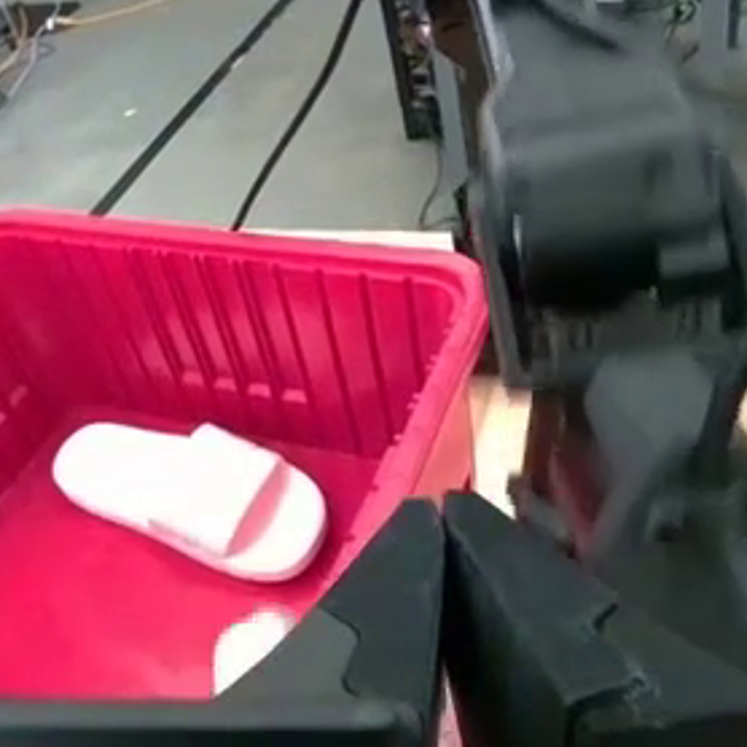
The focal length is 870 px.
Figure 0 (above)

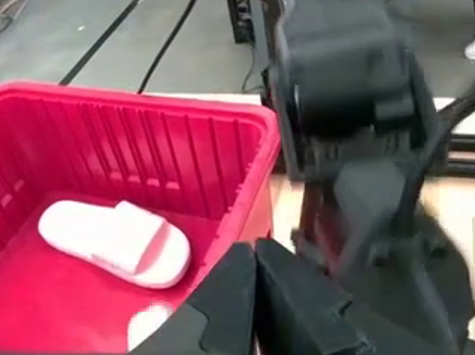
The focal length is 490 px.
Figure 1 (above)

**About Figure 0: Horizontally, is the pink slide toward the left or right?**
left

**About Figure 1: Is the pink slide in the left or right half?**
left

